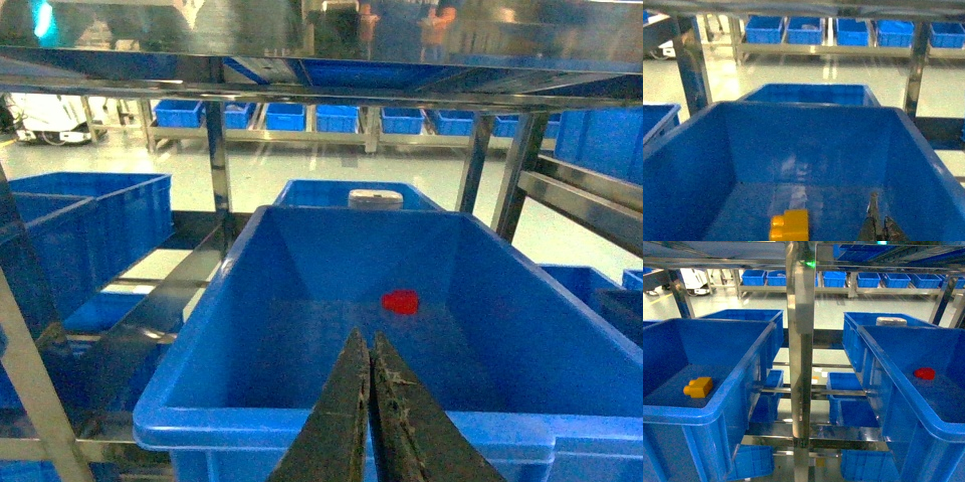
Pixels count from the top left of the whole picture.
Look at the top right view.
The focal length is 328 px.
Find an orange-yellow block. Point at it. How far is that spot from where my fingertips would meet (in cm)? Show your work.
Where the fingertips would meet: pixel (877, 230), depth ~ 10.0 cm
Orange-yellow block: pixel (789, 228), depth ~ 48.6 cm
Forward = object depth - fingertip depth = 48.6 - 10.0 = 38.6 cm
Right of the fingertips ~ -9.7 cm
Down from the fingertips ~ 8.4 cm
Straight-line distance = sqrt(forward**2 + right**2 + down**2) = sqrt(38.6**2 + (-9.7)**2 + 8.4**2) = 40.7 cm
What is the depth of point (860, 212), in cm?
58.9
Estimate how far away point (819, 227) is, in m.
0.547
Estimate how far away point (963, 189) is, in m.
0.333
